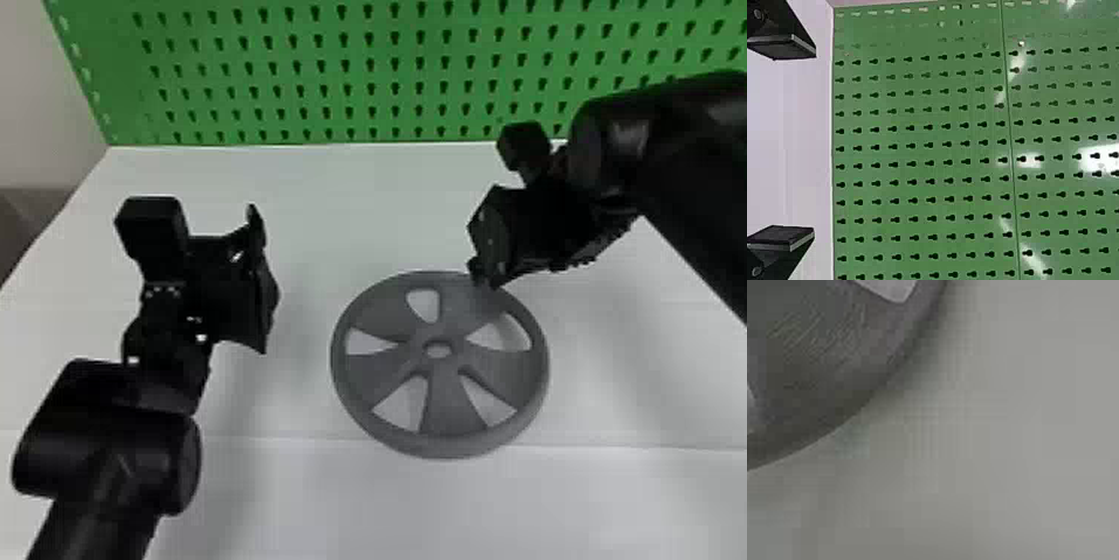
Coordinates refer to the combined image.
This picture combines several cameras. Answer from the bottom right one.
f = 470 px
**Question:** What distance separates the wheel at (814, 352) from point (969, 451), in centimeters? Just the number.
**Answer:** 11.0

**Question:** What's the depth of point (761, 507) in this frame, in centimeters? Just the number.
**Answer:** 25.5

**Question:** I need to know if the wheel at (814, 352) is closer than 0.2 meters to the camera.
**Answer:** no

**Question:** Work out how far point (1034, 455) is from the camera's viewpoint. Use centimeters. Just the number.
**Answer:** 30.0

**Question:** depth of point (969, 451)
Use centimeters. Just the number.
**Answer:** 28.8

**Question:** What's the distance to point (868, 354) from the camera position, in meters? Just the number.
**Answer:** 0.238

